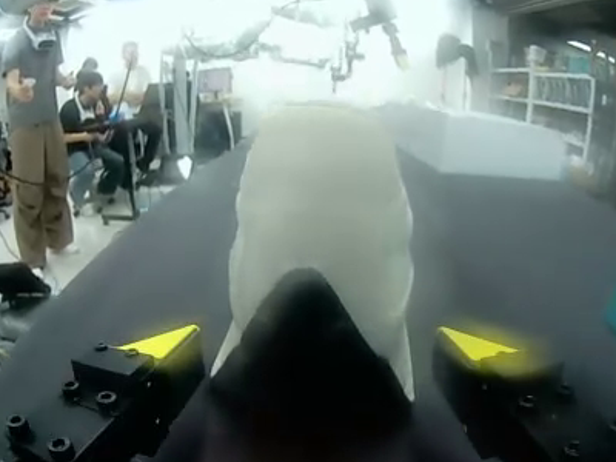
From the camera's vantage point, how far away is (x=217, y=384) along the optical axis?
137 mm

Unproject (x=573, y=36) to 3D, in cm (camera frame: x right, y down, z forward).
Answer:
(371.5, -269.7, 277.5)

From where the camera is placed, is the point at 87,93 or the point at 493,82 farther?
the point at 493,82

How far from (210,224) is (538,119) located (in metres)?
4.334

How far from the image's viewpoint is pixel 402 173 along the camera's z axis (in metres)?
0.488

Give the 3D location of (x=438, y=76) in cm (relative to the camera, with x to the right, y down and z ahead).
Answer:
(191.1, -227.9, 414.5)

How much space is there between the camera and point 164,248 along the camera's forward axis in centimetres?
26.1

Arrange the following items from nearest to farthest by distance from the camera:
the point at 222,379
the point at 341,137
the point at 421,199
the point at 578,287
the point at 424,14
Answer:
the point at 341,137 → the point at 222,379 → the point at 578,287 → the point at 421,199 → the point at 424,14

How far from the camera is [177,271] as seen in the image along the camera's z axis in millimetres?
228

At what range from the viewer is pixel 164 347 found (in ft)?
0.287

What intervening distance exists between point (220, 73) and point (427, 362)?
4482mm

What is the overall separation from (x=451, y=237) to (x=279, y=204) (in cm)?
23.1

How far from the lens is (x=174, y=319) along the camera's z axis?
17.9cm

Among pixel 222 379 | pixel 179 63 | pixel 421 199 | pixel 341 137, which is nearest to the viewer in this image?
pixel 341 137

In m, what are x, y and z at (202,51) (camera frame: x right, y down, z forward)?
(-0.642, -1.056, 1.656)

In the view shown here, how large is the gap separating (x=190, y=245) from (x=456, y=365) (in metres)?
0.235

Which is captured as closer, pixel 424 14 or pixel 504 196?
pixel 504 196

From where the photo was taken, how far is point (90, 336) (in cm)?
15.5

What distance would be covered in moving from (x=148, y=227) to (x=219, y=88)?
4258 mm

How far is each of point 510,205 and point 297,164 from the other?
37.6cm

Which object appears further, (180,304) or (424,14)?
(424,14)

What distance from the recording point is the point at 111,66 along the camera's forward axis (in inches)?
132.43

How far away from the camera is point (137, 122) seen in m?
1.946
